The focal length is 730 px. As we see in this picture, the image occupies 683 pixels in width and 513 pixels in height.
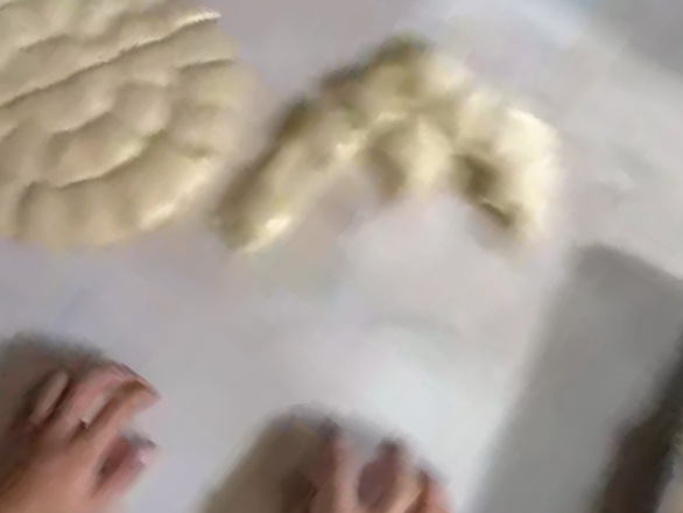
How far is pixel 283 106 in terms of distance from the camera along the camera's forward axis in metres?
0.567

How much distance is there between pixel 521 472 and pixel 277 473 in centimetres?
17.1

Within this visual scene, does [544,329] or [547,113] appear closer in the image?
[544,329]

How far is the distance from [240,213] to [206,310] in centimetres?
7.7

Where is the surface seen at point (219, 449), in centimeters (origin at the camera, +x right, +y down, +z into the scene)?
(-9.4, 14.8, 56.9)

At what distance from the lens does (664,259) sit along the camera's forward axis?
1.863ft

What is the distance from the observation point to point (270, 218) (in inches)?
21.44

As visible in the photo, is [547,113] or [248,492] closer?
[248,492]

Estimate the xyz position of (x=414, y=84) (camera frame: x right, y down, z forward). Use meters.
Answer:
(0.055, -0.132, 0.558)

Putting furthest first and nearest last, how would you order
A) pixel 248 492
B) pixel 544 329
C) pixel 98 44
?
1. pixel 98 44
2. pixel 544 329
3. pixel 248 492

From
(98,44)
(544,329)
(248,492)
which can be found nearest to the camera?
(248,492)

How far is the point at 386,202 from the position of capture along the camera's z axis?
54.9 centimetres

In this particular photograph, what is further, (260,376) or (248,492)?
(260,376)

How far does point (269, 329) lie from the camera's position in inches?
22.18

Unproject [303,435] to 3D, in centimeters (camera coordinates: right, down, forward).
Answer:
(-2.5, 11.7, 48.4)

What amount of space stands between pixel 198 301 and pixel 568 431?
0.279 meters

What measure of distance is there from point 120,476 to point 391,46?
372mm

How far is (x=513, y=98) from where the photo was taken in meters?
0.576

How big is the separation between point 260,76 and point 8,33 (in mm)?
209

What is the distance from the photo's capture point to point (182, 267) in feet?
1.778

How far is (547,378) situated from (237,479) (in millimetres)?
226

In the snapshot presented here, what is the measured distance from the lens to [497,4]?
0.581 metres

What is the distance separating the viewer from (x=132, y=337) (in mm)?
543
